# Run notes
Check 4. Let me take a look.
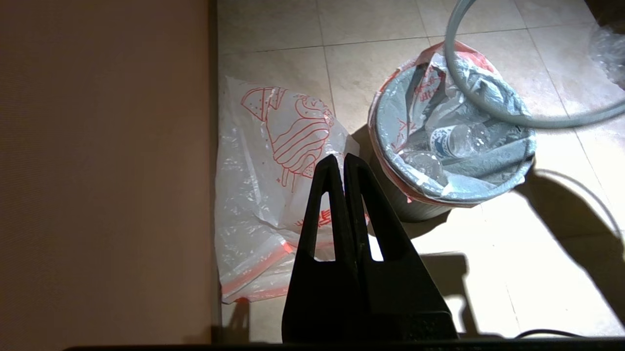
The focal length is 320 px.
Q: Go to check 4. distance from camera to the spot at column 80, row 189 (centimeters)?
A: The distance between the lens and the spot at column 80, row 189 is 23.0 cm.
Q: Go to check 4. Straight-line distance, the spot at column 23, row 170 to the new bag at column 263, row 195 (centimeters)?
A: A string stretched from the spot at column 23, row 170 to the new bag at column 263, row 195 would measure 46.4 cm.
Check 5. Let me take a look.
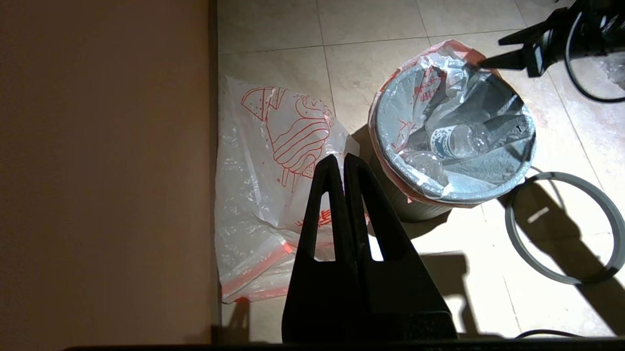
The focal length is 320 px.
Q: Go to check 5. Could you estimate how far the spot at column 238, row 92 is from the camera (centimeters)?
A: The distance from the camera to the spot at column 238, row 92 is 70.6 cm.
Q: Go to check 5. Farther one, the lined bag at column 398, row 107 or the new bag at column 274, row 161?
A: Depth comparison of the lined bag at column 398, row 107 and the new bag at column 274, row 161: the farther is the new bag.
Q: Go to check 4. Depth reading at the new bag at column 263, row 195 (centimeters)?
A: The estimated depth of the new bag at column 263, row 195 from the camera is 63.9 cm.
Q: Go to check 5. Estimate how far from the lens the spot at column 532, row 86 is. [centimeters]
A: The spot at column 532, row 86 is at a depth of 87.5 cm.
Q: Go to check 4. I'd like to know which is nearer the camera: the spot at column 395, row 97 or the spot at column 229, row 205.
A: Weighing the spot at column 395, row 97 against the spot at column 229, row 205 for camera distance, the nearer is the spot at column 395, row 97.
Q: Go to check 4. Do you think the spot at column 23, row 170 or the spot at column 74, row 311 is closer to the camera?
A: Weighing the spot at column 23, row 170 against the spot at column 74, row 311 for camera distance, the nearer is the spot at column 23, row 170.
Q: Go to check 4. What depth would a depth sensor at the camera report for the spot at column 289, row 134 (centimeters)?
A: The camera is separated from the spot at column 289, row 134 by 62.7 cm.
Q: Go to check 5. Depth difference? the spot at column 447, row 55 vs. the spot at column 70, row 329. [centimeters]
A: The spot at column 447, row 55 is more remote from the camera than the spot at column 70, row 329 by 33.5 cm.
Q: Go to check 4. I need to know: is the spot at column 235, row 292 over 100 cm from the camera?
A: no
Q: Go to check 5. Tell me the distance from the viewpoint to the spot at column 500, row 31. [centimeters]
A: Measured from the camera, the spot at column 500, row 31 is 95.9 cm away.
